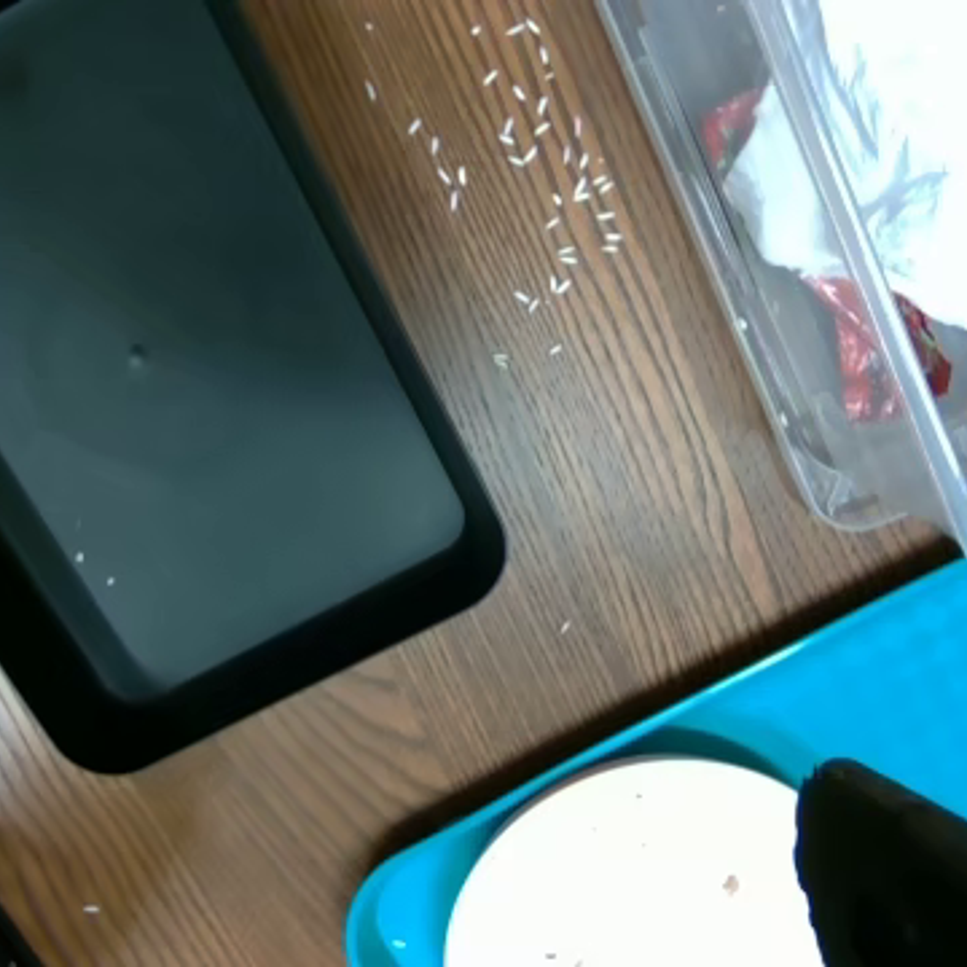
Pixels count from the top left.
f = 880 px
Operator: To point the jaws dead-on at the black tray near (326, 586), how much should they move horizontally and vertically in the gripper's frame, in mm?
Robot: Left: 25 mm and down: 121 mm.
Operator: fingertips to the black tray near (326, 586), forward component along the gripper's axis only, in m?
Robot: Around 0.230 m.
